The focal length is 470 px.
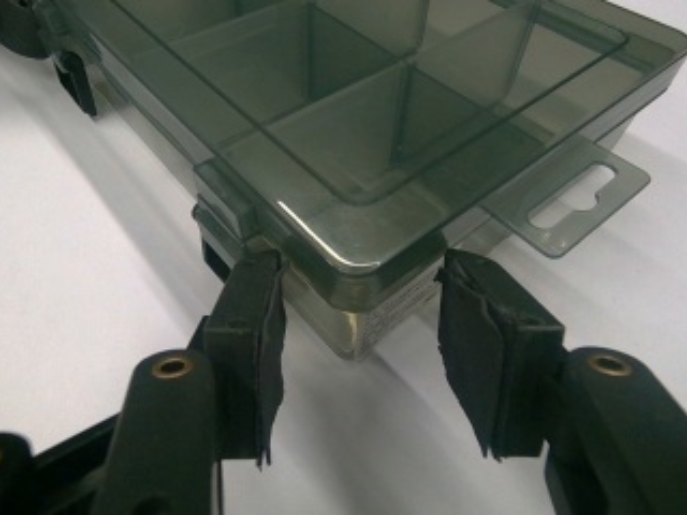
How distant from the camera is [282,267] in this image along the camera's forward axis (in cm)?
9.2

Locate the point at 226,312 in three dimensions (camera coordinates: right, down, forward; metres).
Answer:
(-0.019, 0.009, 0.074)

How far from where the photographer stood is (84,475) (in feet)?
0.193

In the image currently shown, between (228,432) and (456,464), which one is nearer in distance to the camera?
(228,432)

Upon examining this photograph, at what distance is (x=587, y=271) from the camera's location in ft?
0.497

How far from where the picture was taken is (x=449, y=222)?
0.286ft

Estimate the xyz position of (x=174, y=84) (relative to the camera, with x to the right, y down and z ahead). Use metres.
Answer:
(-0.040, -0.040, 0.107)

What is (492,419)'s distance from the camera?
0.239 ft

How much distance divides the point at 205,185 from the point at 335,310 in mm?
37

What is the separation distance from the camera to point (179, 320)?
134mm

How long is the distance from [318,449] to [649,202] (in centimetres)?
14.5

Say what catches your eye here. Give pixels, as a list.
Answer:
- box [385,106]

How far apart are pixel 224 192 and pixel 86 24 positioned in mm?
88

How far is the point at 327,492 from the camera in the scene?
110mm

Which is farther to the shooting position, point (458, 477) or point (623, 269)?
point (623, 269)

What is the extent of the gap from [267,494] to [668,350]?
118 mm

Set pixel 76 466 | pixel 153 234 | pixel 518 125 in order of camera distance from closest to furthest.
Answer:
1. pixel 76 466
2. pixel 518 125
3. pixel 153 234

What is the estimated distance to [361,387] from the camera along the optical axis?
125 mm
